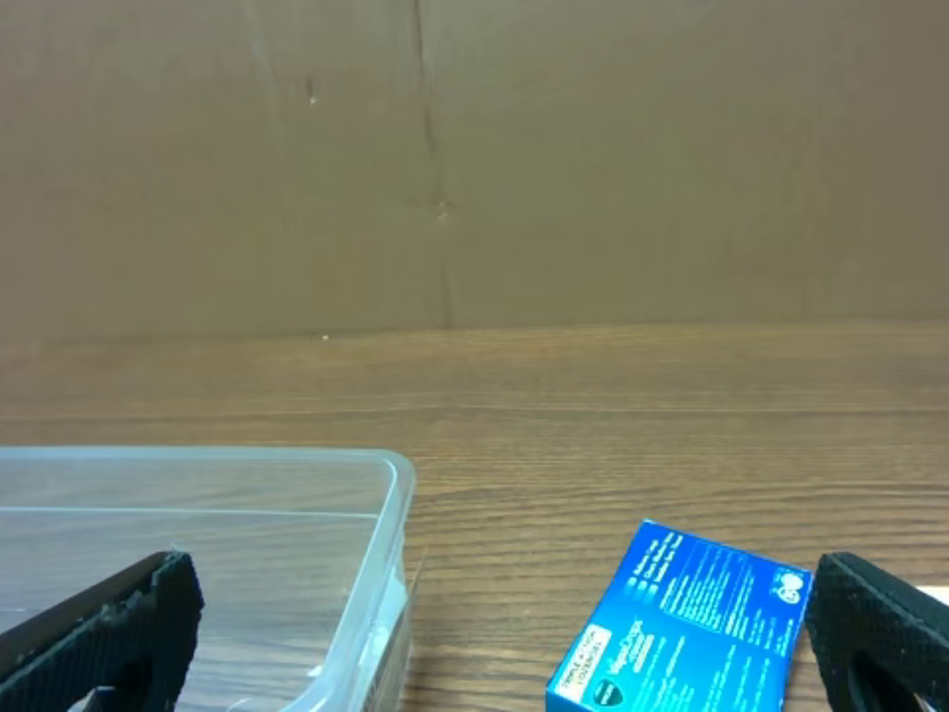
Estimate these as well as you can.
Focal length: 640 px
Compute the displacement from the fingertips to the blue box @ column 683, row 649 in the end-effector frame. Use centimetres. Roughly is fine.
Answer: right: 8cm / down: 15cm / forward: 11cm
